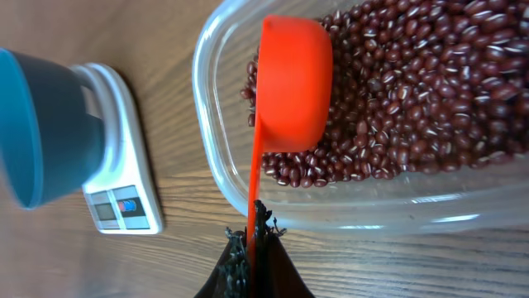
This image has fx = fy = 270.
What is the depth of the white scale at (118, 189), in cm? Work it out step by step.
Physical span: about 21.4 cm
Edges: (89, 63), (129, 233)
Apparent span = sqrt((129 - 89)^2 + (233 - 63)^2) = 175 px
Depth = focal length * physical span / apparent span = 270 * 21.4 / 175 = 33.0 cm
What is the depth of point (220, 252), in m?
0.264
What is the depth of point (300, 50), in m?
0.104
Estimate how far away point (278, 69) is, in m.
0.103
